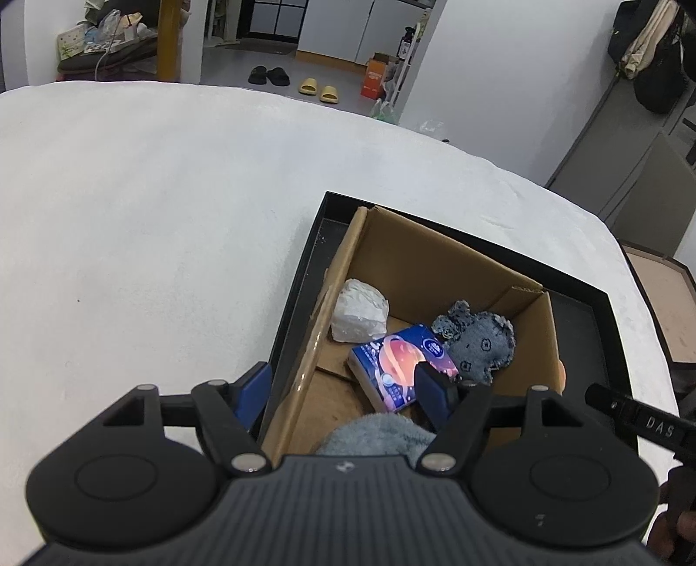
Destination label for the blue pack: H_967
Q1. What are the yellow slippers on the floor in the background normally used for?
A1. Wearing on the feet

Q2. Find the distance between the cardboard box seen at 435,261 and the blue tissue pack seen at 400,370. Report lengths in centimetres. Return JSON.
A2. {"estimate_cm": 7.9}

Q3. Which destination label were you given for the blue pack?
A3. H_967

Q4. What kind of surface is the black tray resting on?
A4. A white, cloth-like surface

Q5. Estimate the depth separation of the white fluffy-covered table seen at 152,240 relative to the fluffy grey-blue cloth seen at 374,433. Report lengths in centimetres. Return JSON.
A5. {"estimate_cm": 11.8}

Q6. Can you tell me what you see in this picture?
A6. A cardboard box in a black tray holds a blue-and-pink pack, a crumpled white item and fuzzy grey-blue items, with black gripper parts in the foreground and a room with slippers on the floor behind.

